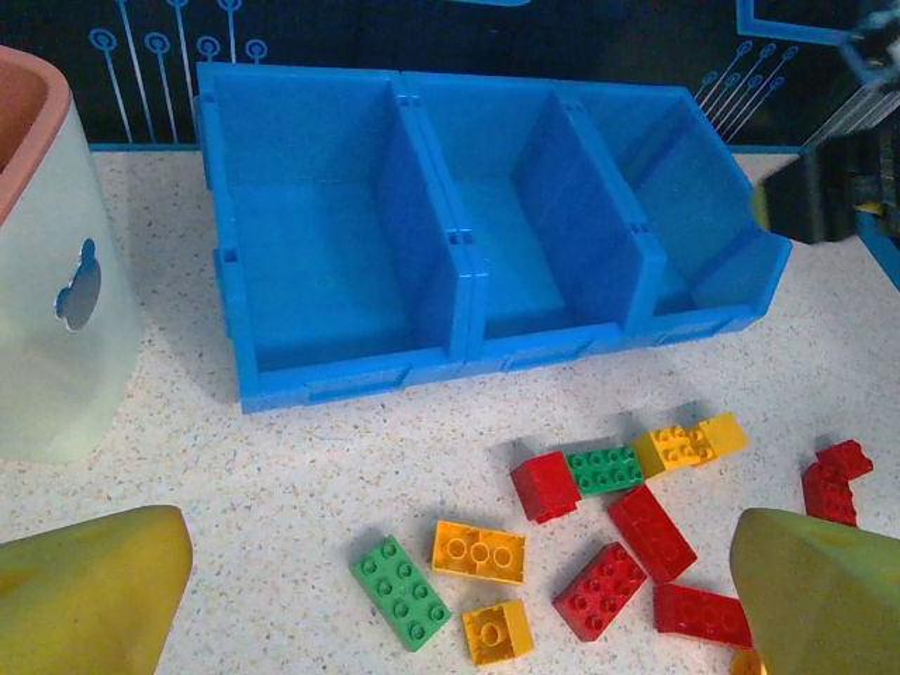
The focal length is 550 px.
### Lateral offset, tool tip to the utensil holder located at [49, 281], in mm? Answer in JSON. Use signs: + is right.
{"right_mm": -184}

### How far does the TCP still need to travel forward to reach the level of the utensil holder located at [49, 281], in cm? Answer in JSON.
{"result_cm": 15.7}

